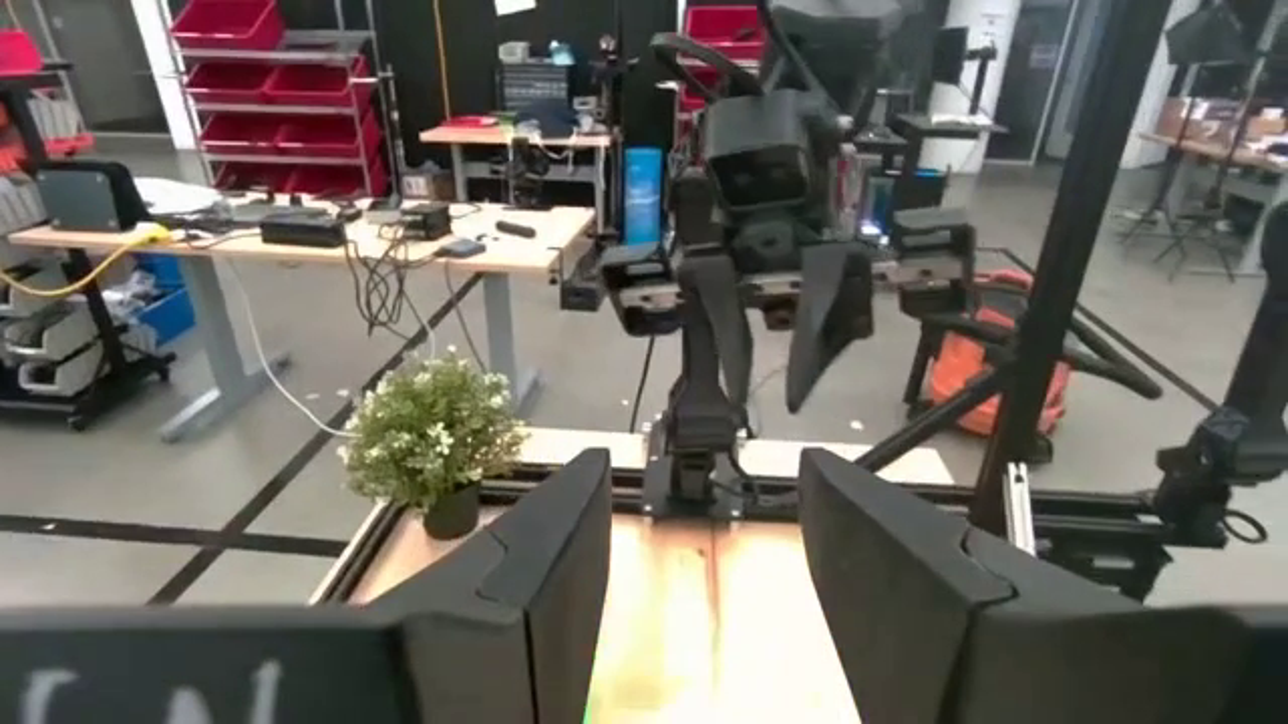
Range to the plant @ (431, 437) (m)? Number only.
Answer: 0.673
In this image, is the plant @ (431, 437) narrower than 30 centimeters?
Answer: Yes
